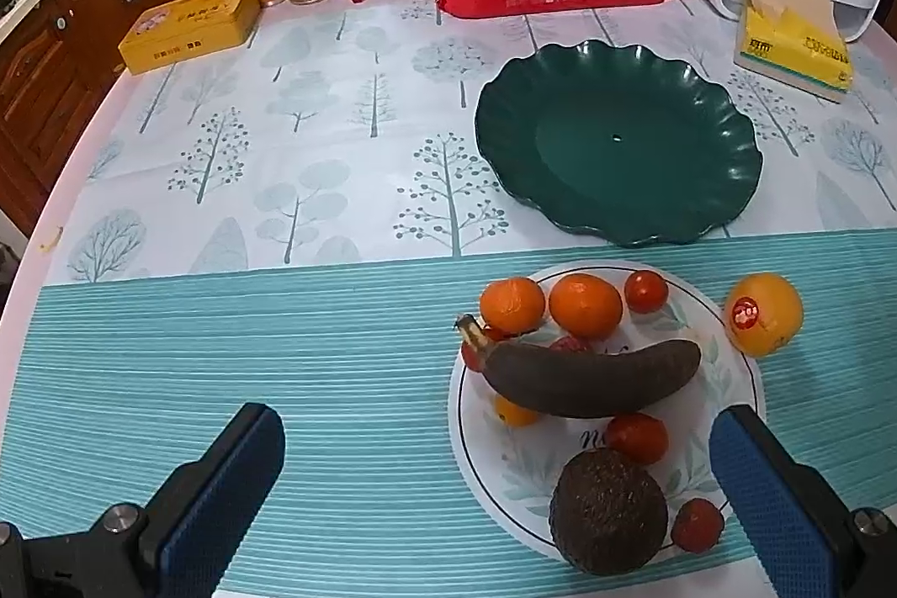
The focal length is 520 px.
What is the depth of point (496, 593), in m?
0.245
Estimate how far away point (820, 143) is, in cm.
43.7
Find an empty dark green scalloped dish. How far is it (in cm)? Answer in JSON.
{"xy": [618, 141], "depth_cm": 42.3}
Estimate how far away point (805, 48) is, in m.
0.447
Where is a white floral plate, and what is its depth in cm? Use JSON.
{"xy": [494, 471], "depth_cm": 28.6}
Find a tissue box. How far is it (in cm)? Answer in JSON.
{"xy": [797, 43], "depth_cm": 44.9}
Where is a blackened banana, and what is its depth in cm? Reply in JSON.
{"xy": [591, 378], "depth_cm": 26.1}
